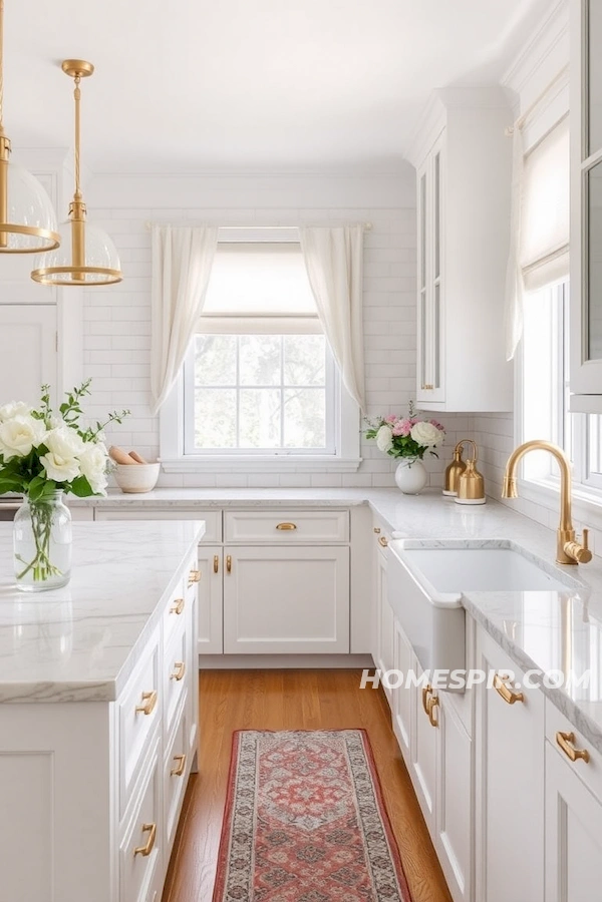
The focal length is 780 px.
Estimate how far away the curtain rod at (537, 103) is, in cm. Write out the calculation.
Opposite edges: (564, 65), (509, 132)
True span ~ 32.6 cm
Span in pixels = sqrt((564 - 509)**2 + (132 - 65)**2) = 87 px
Depth = focal length * true span / span in pixels = 780 * 32.6 / 87 = 292.3 cm
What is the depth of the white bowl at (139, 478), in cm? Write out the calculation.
Opposite edges: (114, 477), (159, 476)
True span ~ 23.9 cm
Span in pixels = sqrt((159 - 114)**2 + (477 - 476)**2) = 45 px
Depth = focal length * true span / span in pixels = 780 * 23.9 / 45 = 414.3 cm
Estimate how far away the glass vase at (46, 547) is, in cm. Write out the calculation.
Opposite edges: (41, 497), (41, 591)
True span ~ 22.6 cm
Span in pixels = 591 - 497 = 94 px
Depth = focal length * true span / span in pixels = 780 * 22.6 / 94 = 187.5 cm
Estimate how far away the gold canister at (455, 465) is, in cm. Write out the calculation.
Opposite edges: (464, 441), (447, 496)
True span ~ 29.3 cm
Span in pixels = sqrt((464 - 447)**2 + (496 - 441)**2) = 58 px
Depth = focal length * true span / span in pixels = 780 * 29.3 / 58 = 394.0 cm
